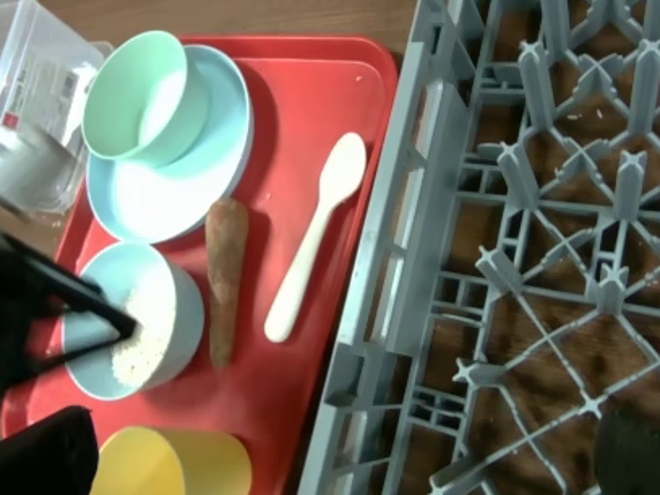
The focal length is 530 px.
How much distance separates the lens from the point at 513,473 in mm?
287

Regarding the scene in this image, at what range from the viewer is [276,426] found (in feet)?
1.19

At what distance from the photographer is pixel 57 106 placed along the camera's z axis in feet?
1.66

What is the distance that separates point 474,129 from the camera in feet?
1.11

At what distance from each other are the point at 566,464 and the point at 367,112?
26.3cm

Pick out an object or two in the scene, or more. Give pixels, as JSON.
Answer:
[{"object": "rack", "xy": [610, 195]}]

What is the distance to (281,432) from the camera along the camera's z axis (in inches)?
14.20

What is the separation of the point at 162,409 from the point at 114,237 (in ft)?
0.55

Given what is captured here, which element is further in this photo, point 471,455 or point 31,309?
point 471,455

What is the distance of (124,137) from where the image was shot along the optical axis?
0.49 m

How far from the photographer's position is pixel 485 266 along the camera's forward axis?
0.24 meters

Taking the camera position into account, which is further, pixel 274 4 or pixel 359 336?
pixel 274 4

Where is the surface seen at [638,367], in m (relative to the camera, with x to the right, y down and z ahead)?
(0.162, 0.063, 0.270)

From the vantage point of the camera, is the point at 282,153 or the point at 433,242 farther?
the point at 282,153

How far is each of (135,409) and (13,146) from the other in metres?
0.24

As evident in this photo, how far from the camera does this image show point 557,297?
29.1 cm

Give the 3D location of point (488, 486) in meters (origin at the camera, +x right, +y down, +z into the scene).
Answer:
(0.086, 0.129, 0.282)

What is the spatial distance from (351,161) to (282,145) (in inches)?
2.78
